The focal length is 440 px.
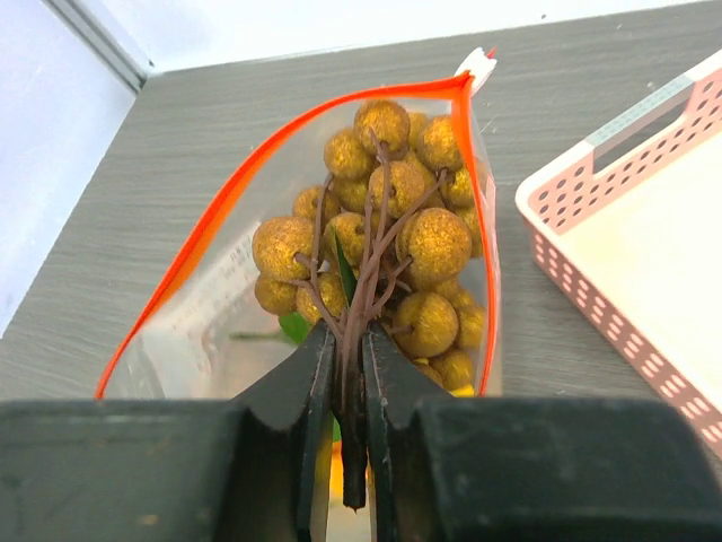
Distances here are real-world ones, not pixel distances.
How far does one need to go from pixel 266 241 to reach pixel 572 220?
27.9cm

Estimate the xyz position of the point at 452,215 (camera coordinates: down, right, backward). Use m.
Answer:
(-0.020, 0.033, -0.147)

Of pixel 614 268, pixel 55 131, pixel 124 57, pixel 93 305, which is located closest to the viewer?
pixel 614 268

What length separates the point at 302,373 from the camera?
0.096 meters

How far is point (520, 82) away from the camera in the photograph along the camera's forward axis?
44.3cm

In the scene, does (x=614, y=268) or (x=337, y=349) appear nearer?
(x=337, y=349)

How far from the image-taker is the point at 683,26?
1.336 ft

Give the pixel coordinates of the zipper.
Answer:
(282, 141)

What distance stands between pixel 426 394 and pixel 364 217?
0.084 m

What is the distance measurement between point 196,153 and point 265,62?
0.164 metres

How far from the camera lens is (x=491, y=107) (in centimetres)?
44.2

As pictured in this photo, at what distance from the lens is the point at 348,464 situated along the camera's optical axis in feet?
0.345

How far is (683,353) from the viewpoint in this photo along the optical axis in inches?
11.46

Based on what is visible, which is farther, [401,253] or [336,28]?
[336,28]

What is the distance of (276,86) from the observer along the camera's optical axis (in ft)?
1.906

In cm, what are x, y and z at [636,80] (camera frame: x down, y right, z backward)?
(-17.8, 25.7, -39.9)

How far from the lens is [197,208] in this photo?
0.527 metres

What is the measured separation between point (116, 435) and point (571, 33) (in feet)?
1.796

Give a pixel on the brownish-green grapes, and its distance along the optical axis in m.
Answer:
(397, 220), 0.145 m
